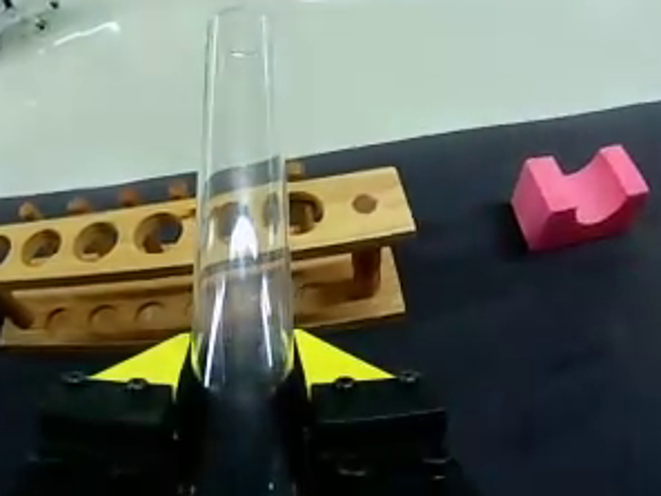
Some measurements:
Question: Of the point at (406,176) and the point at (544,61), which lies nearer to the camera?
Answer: point at (406,176)

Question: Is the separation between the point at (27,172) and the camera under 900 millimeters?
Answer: no

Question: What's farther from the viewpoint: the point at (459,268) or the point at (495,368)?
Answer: point at (459,268)

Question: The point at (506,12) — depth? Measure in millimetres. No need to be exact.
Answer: 1935

